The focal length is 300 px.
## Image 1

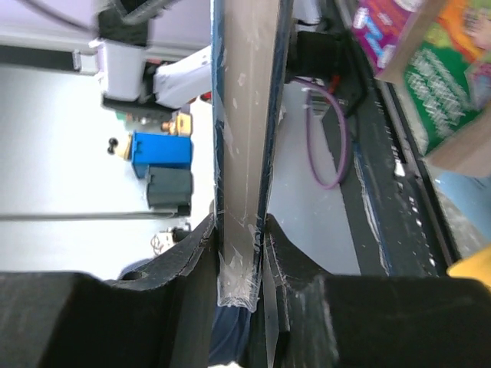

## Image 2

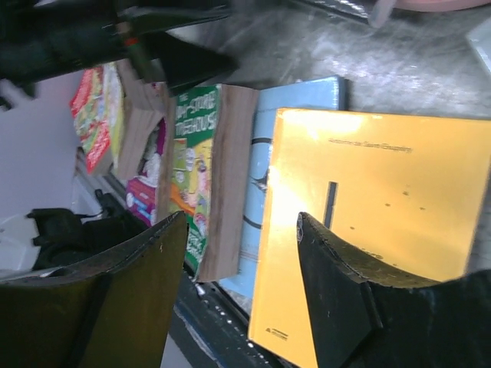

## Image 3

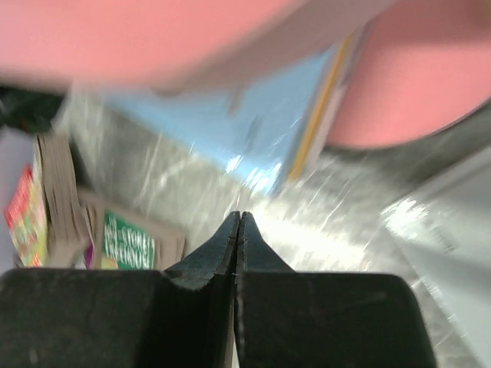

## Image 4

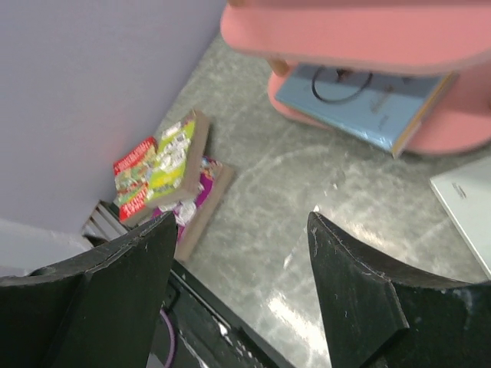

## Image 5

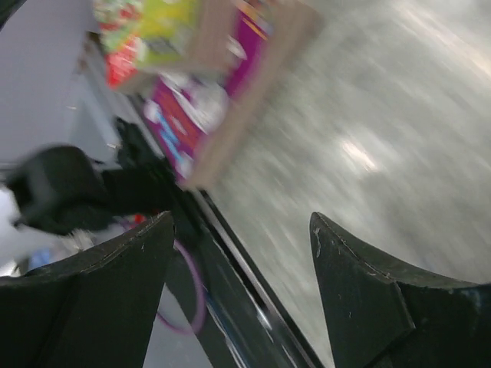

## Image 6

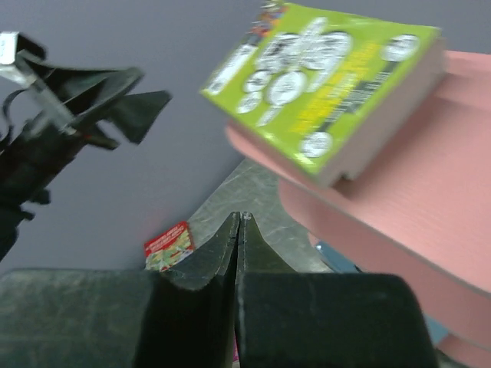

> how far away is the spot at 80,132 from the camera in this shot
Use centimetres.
The camera is 30 centimetres from the spot at 80,132.
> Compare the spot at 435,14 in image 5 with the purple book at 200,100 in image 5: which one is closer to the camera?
Going with the spot at 435,14 in image 5.
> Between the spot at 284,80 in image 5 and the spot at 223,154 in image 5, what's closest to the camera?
The nearer one is the spot at 284,80 in image 5.
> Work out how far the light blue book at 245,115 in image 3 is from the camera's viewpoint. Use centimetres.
I'd say 18 centimetres.
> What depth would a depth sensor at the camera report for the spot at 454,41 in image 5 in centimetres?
18 centimetres or so.
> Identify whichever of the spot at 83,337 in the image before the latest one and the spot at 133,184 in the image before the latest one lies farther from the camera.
The spot at 133,184 in the image before the latest one lies farther out.
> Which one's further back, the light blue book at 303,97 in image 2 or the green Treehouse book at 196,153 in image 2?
The green Treehouse book is the more distant one.
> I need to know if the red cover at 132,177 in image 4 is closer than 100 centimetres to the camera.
yes
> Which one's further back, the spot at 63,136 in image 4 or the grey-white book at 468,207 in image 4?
The spot at 63,136 in image 4.
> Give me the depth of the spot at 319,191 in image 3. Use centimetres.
24 centimetres or so.
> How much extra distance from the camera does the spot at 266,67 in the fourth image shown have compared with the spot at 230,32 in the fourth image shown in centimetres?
Looks like 22 centimetres.
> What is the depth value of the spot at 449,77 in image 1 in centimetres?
22 centimetres or so.
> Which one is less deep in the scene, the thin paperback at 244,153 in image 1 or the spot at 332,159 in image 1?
Pretty sure it's the thin paperback at 244,153 in image 1.
